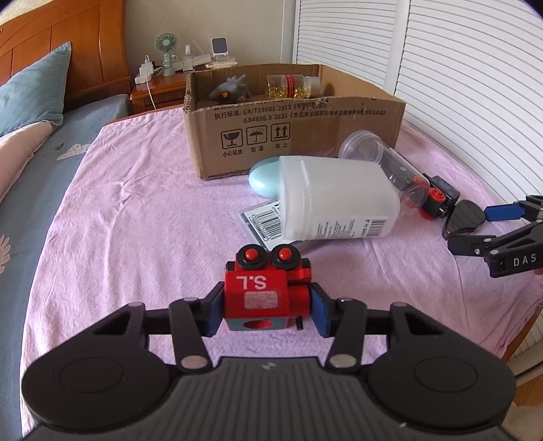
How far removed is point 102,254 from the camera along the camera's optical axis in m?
0.184

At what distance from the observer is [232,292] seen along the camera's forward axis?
130mm

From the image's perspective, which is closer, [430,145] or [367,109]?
[367,109]

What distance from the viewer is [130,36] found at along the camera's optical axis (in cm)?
80.3

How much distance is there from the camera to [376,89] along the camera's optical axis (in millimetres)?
287

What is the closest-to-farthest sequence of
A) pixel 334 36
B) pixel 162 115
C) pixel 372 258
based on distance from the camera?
pixel 372 258 → pixel 162 115 → pixel 334 36

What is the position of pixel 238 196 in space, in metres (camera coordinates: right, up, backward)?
(-0.028, 0.029, -0.235)

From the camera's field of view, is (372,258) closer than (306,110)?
Yes

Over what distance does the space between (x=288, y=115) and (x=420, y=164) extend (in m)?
0.203

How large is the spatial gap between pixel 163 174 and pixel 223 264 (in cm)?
14.3

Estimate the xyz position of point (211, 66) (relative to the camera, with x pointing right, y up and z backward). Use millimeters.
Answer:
(-238, 682, -890)

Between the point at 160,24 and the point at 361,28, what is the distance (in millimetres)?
904

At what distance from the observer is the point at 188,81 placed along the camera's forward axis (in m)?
0.306

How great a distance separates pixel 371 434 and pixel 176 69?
1250mm

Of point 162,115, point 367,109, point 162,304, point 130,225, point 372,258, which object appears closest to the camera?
point 162,304

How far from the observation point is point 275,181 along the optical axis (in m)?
0.223

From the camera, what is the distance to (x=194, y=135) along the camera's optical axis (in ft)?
0.694

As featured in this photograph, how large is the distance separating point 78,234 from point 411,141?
464mm

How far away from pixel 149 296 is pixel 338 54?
1.055 metres

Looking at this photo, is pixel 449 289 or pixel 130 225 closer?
pixel 449 289

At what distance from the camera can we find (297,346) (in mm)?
140

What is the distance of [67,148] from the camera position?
51.6 centimetres

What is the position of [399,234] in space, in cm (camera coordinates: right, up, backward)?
(11.7, -0.6, -20.3)
